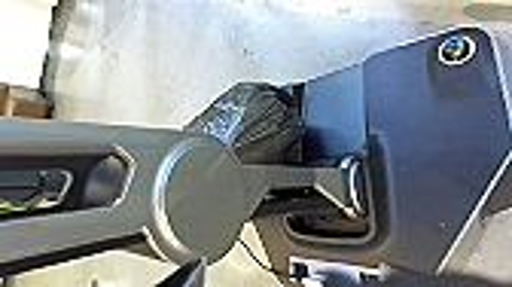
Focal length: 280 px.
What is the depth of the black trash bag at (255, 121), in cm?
61.7
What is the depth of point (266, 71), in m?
1.145
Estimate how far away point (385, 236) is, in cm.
54.3
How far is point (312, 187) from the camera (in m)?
0.502
